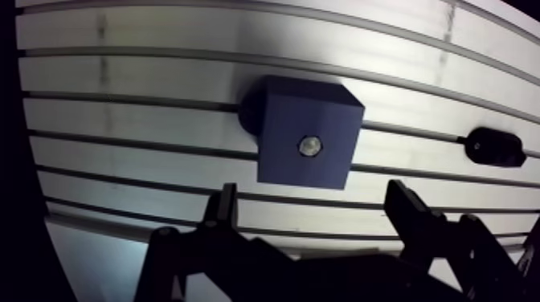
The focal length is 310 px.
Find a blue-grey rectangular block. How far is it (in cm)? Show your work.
Location: (313, 109)
Edge pixels: (262, 128), (356, 138)
Apparent size = √((356 − 262)² + (138 − 128)²) = 95 px
Actual size ≈ 7.4 cm
Distance = focal length × actual size ÷ apparent size = 310 × 7.4 ÷ 95 = 24.1 cm
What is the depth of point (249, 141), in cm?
31.1
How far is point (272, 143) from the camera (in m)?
0.23
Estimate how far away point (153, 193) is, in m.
0.34
